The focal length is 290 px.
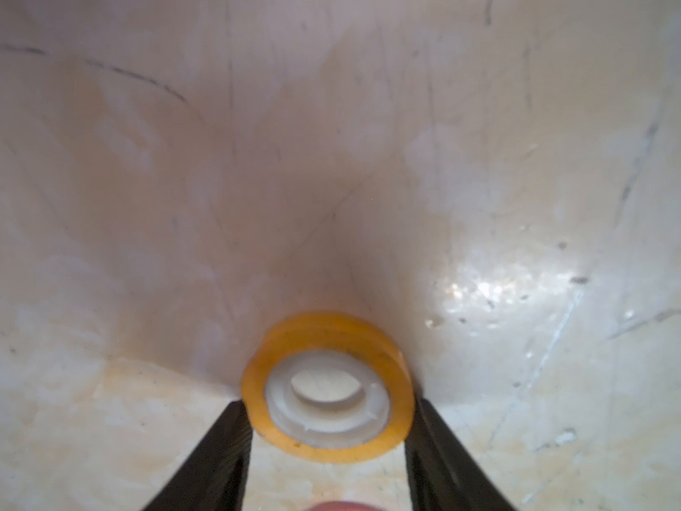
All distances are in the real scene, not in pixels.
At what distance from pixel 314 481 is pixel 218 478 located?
0.063m

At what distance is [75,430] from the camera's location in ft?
0.378

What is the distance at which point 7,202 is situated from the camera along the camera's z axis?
0.075 meters

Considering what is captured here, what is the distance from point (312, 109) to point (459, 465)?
82 mm

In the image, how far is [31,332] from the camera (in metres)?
0.095

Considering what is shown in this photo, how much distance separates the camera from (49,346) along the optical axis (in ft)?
0.317

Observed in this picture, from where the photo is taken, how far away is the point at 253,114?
2.53 inches

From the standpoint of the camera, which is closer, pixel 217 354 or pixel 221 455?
pixel 221 455

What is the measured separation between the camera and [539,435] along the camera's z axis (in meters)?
0.100

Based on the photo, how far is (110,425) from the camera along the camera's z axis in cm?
11.2

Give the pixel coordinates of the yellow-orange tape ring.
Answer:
(329, 388)

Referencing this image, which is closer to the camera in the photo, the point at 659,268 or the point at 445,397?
the point at 659,268

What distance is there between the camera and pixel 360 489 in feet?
0.387

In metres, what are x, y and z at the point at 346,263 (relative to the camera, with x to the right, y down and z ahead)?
(0.001, 0.002, 0.078)

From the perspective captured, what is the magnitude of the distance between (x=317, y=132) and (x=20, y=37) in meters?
0.070

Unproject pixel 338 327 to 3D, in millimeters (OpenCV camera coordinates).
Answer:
(-1, 19, 82)

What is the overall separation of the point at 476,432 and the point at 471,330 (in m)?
0.041

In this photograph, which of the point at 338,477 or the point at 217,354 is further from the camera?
the point at 338,477
